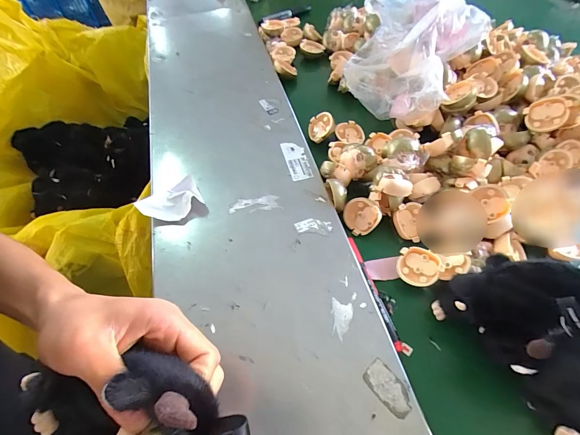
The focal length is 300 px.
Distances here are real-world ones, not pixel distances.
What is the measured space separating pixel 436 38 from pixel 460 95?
95mm

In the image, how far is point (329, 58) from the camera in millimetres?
613

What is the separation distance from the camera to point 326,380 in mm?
296

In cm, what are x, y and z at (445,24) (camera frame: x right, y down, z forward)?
(23.2, -28.7, 45.1)

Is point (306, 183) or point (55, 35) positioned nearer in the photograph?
point (306, 183)

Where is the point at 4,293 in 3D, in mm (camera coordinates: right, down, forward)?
(-249, 66, 265)

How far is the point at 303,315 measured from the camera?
1.076ft

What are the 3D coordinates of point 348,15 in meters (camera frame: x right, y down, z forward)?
(0.124, -0.427, 0.643)

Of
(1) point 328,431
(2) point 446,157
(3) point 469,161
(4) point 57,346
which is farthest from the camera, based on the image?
(2) point 446,157

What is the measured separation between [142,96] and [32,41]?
26.5 centimetres

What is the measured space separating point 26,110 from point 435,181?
99.2 centimetres

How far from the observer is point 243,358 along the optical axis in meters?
0.31

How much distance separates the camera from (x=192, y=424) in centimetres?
14.6

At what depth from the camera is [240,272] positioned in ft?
1.18

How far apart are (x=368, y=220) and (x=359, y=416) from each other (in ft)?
0.72

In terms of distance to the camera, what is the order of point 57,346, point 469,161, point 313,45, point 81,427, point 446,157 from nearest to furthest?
point 57,346 → point 81,427 → point 469,161 → point 446,157 → point 313,45

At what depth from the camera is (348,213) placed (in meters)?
0.42

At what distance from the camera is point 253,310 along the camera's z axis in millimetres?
333

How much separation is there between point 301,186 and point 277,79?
0.26 metres

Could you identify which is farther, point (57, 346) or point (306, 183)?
point (306, 183)

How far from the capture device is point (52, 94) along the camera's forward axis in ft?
2.69

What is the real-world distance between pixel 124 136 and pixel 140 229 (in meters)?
0.39

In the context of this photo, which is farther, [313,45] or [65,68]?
[65,68]
